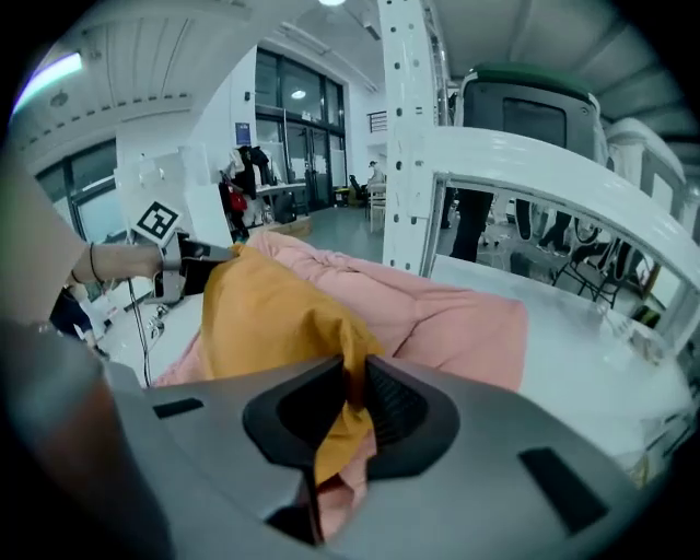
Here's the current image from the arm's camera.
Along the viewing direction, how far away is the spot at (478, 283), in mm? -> Close to 541 millimetres.
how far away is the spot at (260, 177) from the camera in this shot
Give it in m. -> 2.372 metres.
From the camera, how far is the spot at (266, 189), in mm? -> The spot at (266, 189) sits about 2013 millimetres away.
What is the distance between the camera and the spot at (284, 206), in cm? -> Its depth is about 204.0 centimetres.
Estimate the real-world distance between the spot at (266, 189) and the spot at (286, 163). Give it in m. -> Straight line: 1.981 metres.
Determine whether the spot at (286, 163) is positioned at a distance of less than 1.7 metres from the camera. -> No
